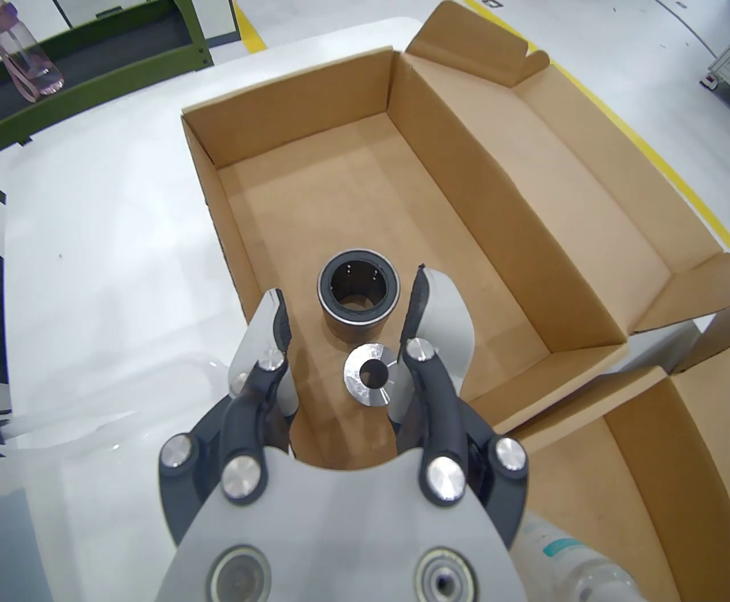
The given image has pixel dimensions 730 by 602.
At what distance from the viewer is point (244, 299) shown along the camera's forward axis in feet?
0.578

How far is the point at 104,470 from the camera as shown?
0.197 m

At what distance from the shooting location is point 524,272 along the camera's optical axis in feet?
0.704

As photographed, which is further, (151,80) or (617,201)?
(151,80)

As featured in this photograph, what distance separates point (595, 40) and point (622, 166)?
2.252 metres

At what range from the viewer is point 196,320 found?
0.235 m

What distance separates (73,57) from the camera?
688 millimetres

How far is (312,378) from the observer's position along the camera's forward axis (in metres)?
0.214

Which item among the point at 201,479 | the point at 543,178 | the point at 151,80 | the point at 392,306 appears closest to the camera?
the point at 201,479

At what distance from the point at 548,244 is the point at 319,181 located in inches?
8.28

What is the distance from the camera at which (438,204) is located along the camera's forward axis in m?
0.265

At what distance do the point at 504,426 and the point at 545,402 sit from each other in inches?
1.09

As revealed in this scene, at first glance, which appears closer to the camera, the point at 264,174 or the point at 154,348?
the point at 154,348

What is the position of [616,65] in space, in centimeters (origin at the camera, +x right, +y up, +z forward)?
(157.2, 133.8, 140.1)

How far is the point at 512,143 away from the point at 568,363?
18.8cm

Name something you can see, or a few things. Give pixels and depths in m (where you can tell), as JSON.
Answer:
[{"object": "white bottle", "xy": [570, 565], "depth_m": 0.108}, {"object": "black cylindrical bearing", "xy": [356, 293], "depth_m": 0.212}, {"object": "silver metal bushing", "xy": [370, 380]}]

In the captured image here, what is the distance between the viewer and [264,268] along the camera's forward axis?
0.247 metres

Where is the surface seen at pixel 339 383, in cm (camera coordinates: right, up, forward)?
(-1.0, -7.1, 21.3)
